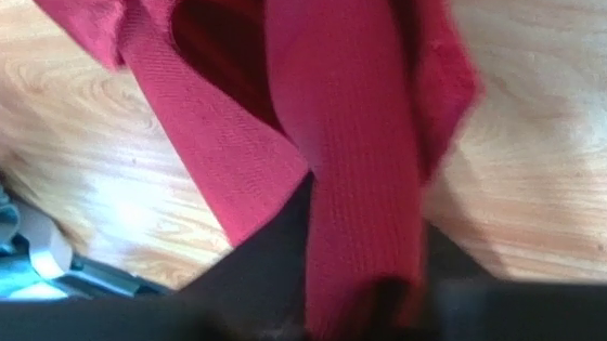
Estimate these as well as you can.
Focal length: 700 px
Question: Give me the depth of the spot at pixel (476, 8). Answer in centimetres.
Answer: Roughly 12.5 centimetres.

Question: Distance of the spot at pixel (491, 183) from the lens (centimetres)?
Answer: Roughly 16.7 centimetres.

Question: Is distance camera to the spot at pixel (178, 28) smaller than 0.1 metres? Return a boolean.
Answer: False

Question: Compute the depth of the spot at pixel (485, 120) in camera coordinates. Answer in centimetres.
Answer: Roughly 14.9 centimetres.

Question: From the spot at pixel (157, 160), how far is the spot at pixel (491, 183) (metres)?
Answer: Roughly 0.161 metres.

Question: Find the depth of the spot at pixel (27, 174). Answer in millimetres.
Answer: Roughly 440 millimetres.

